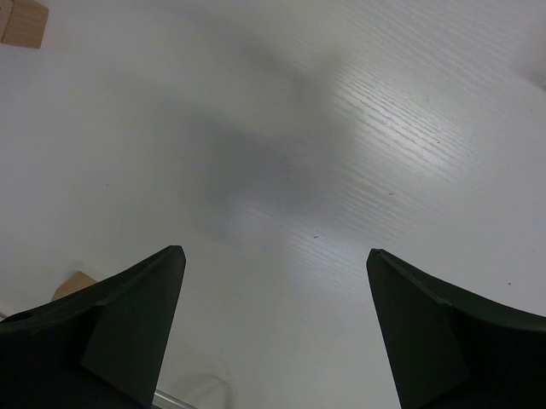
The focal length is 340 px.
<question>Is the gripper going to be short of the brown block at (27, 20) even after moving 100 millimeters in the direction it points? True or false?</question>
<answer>True</answer>
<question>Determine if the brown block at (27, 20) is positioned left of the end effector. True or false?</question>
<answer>True</answer>
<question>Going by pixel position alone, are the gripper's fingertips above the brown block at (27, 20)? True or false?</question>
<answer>False</answer>
